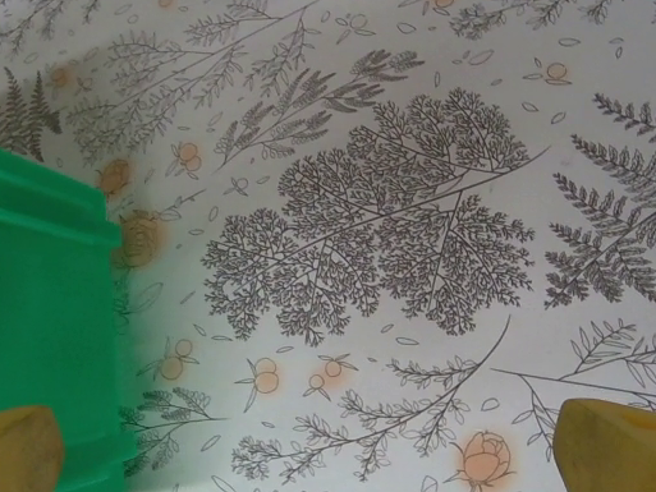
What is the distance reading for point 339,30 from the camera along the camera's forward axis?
0.806 feet

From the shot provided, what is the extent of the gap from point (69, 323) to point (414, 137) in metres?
0.164

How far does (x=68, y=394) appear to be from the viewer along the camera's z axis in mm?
181

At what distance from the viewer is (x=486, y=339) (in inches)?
7.93

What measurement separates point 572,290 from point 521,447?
0.206 feet

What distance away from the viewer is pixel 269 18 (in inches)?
10.12

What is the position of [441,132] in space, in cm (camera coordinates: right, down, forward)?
(5.0, -5.0, 22.3)

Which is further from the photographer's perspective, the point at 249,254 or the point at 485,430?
the point at 249,254

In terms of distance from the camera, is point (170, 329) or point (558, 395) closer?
point (558, 395)

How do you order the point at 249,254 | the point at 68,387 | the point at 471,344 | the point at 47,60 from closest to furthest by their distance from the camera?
the point at 68,387
the point at 471,344
the point at 249,254
the point at 47,60

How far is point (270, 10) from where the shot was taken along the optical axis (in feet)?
0.847

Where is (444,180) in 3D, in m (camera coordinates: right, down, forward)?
(0.050, -0.028, 0.218)

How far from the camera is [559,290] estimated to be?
199 millimetres

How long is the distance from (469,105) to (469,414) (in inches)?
5.13

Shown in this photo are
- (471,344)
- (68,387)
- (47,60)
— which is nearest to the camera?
(68,387)

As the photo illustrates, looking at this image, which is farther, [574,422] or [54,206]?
[54,206]

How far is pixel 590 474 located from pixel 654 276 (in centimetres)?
13.3

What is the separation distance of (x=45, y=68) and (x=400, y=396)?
0.903ft

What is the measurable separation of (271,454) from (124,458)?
0.060 meters

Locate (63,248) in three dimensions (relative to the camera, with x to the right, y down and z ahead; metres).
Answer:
(-0.105, 0.001, 0.191)

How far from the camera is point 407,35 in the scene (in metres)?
0.236

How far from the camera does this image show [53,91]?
284mm

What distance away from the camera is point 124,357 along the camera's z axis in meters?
0.238
